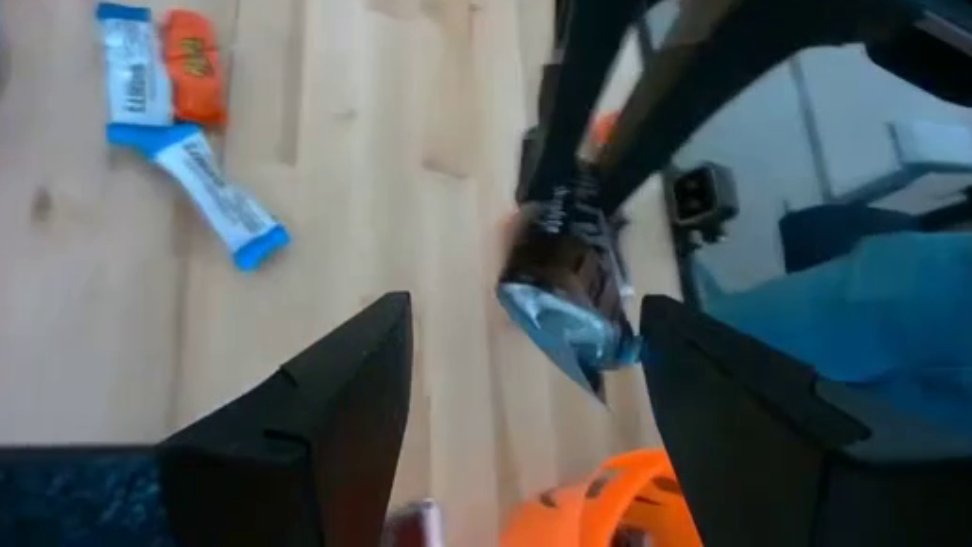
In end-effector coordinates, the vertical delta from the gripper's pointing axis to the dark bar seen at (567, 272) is 0.9 centimeters up.
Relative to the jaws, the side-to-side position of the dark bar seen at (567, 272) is 0.6 centimeters to the right.
